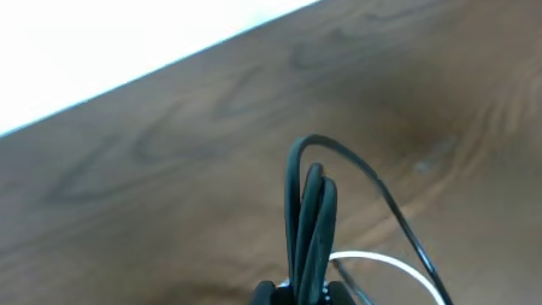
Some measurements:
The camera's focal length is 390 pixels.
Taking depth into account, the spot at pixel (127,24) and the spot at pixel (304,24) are 26.2 centimetres apart.
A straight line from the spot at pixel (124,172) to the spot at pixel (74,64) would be 13.1 centimetres long.
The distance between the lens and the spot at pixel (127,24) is 45.2 centimetres.
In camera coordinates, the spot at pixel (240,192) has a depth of 43.6 centimetres.
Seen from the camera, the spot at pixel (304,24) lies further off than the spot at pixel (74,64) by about 15.3 centimetres.
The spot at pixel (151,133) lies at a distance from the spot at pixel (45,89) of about 11.8 centimetres.
